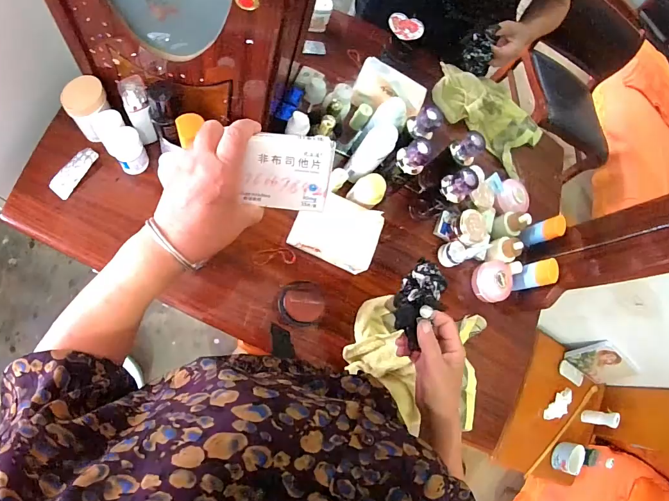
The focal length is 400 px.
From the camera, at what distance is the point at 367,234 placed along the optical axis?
0.642m

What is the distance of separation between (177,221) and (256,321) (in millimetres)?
350

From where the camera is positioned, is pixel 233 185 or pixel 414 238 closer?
pixel 233 185

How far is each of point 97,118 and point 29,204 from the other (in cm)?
21.2

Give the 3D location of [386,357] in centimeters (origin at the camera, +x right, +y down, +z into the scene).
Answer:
(9.2, 17.4, 64.0)

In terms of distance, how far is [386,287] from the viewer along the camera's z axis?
70.7 cm

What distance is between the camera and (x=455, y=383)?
0.445 m

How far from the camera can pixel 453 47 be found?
2.712ft

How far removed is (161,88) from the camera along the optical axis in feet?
1.631

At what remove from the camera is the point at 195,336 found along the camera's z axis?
1.277 metres

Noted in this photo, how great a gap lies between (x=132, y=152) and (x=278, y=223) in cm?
27.8

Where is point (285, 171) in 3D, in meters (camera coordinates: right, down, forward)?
(-0.043, -0.073, 0.358)

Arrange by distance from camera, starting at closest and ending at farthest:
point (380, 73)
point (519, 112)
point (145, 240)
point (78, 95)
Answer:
point (145, 240)
point (78, 95)
point (380, 73)
point (519, 112)

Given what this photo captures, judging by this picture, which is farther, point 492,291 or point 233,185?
point 492,291

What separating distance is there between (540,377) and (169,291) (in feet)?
3.552

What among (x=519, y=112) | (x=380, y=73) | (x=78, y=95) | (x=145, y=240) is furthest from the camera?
(x=519, y=112)

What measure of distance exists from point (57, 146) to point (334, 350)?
63.9 centimetres

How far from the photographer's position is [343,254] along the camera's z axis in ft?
2.115

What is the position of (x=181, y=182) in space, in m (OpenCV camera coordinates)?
(-0.128, -0.060, 0.317)

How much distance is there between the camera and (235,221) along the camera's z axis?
12.97 inches

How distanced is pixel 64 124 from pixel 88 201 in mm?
181

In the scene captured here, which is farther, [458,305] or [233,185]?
[458,305]

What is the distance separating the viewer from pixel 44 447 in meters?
0.178
